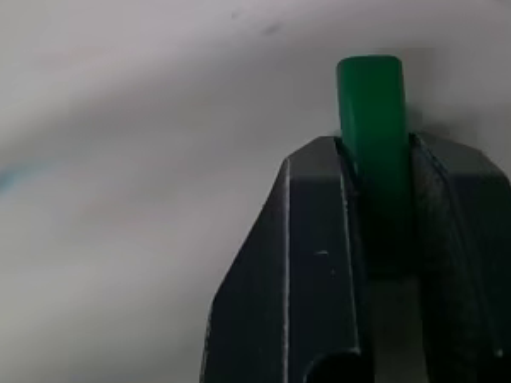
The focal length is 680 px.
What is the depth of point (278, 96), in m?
0.11
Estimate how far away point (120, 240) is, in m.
0.10
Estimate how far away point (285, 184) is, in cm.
7.9
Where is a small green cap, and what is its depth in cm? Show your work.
Pixel: (370, 118)
Opposite edges: (368, 57), (388, 270)
Span in pixels = √((388 − 368)² + (270 − 57)²) = 214 px
Actual span ≈ 3.1 cm
Depth = focal length × actual span ÷ span in pixels = 680 × 3.1 ÷ 214 = 9.9 cm
